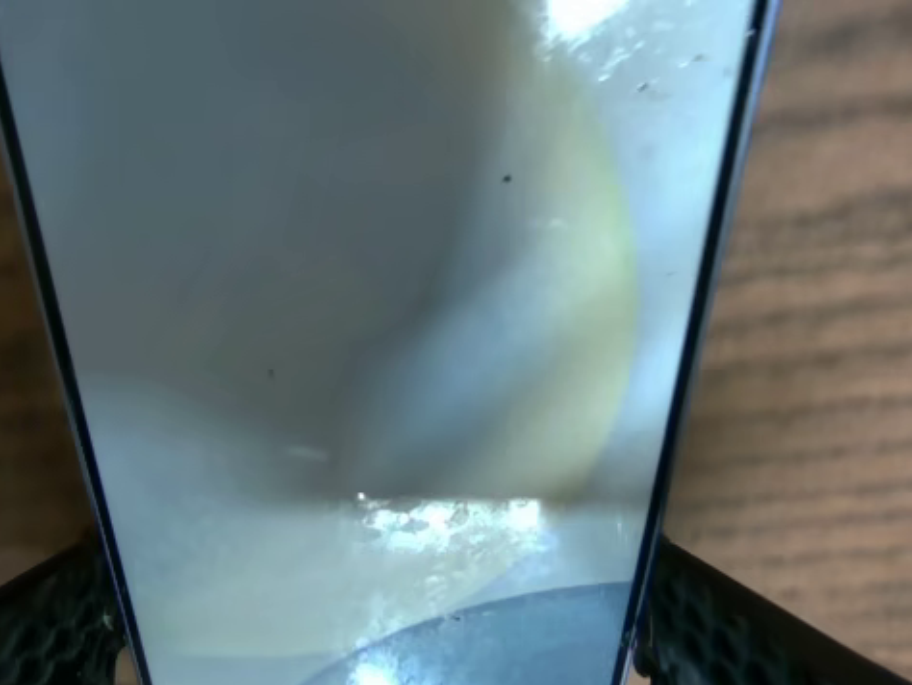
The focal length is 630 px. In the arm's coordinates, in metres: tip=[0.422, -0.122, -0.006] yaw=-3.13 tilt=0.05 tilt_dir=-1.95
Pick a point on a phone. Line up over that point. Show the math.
Phone: at (376, 202)
Where the gripper would land: (378, 568)
Offset right in the picture ≈ 0.000 m
Offset up in the picture ≈ 0.057 m
Picture right, in the arm's axes = (cos(yaw), sin(yaw)) = (cos(-3.13), sin(-3.13)) = (-1.000, -0.012)
Picture up, in the arm's axes = (-sin(yaw), cos(yaw)) = (0.012, -1.000)
Move = offset right × picture right + offset up × picture up = 0.000 × (-1.000, -0.012) + 0.057 × (0.012, -1.000) = (0.001, -0.057) m
Goal = tip + move = (0.422, -0.122) + (0.001, -0.057) = (0.423, -0.179) m
Length of the move = √(0.001² + (-0.057)²) = 0.057 m
Lined up before the move (within 0.02 m)? 0.057 ≥ 0.02, so no
